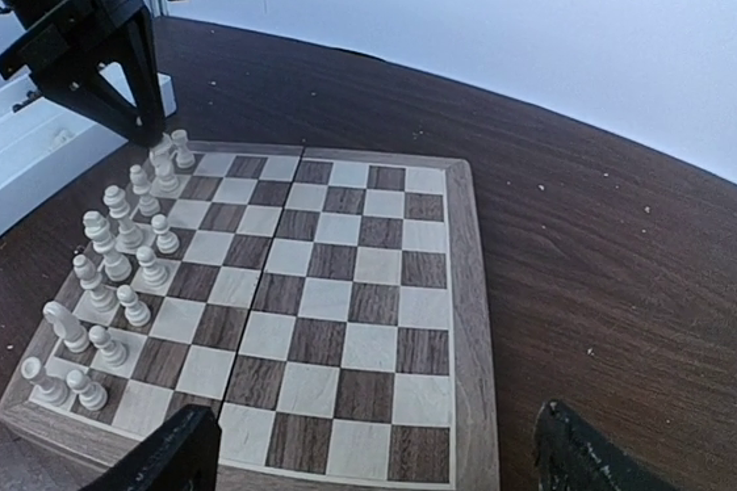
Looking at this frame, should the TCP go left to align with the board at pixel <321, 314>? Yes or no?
Yes

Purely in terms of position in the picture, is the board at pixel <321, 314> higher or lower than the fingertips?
Higher

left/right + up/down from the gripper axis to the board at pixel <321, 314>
Left 29 mm, down 81 mm

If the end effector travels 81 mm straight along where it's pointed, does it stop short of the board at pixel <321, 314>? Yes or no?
Yes

